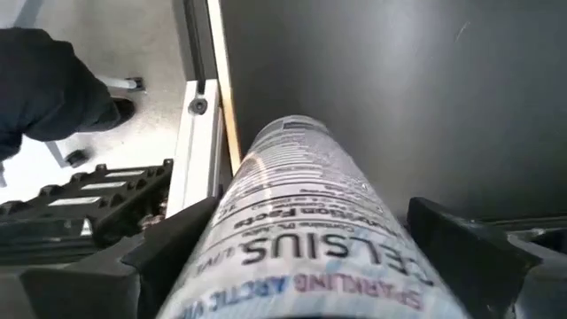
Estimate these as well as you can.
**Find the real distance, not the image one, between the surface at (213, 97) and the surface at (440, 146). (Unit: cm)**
It's about 14.3 cm.

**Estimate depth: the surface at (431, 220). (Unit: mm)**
Maybe 91 mm.

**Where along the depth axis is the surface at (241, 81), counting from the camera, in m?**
Around 0.170 m.

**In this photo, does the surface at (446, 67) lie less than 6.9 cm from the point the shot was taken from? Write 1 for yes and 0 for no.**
0

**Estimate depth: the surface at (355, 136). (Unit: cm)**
Roughly 18.0 cm.

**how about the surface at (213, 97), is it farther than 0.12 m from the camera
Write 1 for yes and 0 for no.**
1

